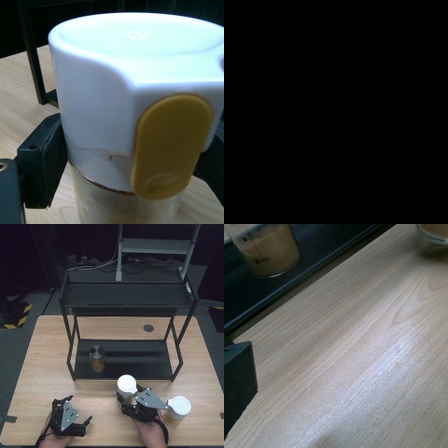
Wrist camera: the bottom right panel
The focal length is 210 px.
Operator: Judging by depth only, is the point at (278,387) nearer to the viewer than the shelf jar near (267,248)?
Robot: Yes.
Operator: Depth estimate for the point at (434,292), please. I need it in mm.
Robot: About 142 mm from the camera.
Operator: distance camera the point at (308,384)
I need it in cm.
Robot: Its depth is about 11.8 cm.
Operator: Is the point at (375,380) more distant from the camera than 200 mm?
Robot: No.
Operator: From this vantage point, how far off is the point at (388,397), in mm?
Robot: Somewhere near 102 mm.
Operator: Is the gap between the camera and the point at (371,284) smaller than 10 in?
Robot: Yes.
